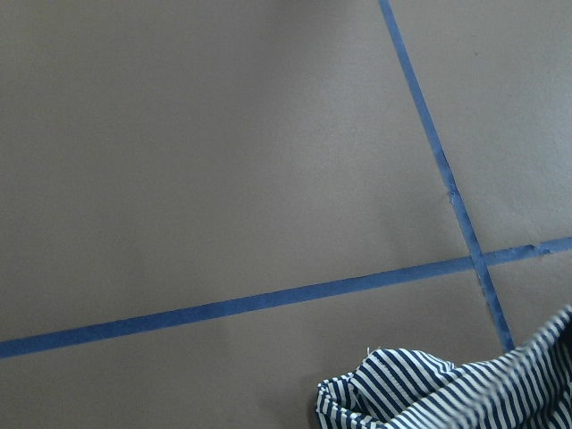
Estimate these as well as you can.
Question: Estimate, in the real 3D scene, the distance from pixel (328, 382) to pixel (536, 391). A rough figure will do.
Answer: Around 14 centimetres.

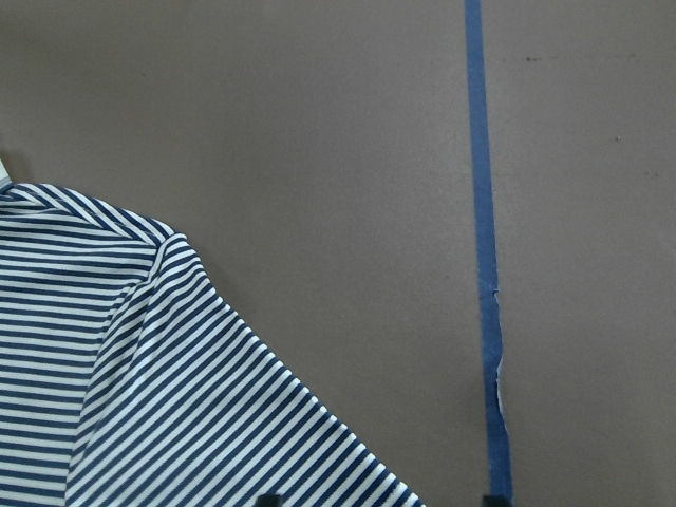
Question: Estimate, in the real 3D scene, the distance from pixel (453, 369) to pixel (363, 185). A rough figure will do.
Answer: Around 11 centimetres.

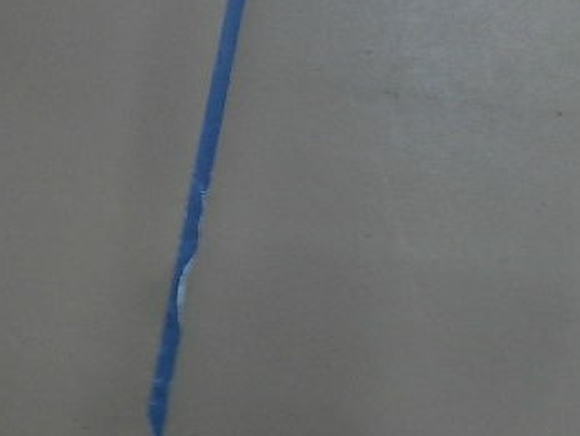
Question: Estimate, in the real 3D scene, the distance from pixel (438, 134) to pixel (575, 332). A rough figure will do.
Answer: Around 12 centimetres.

